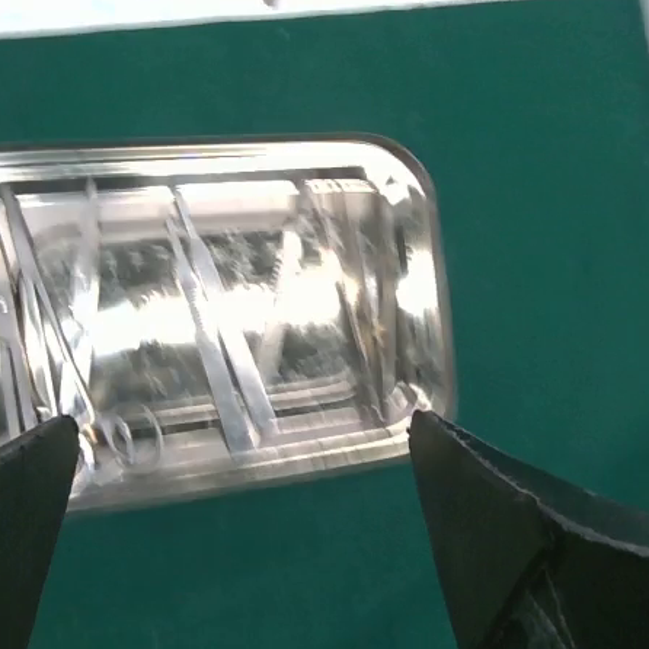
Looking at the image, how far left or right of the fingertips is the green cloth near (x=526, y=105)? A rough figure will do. Right: 6 inches
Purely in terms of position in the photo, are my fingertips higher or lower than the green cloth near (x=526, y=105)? Lower
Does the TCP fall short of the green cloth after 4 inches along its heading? Yes
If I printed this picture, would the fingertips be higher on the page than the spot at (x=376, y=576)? Yes
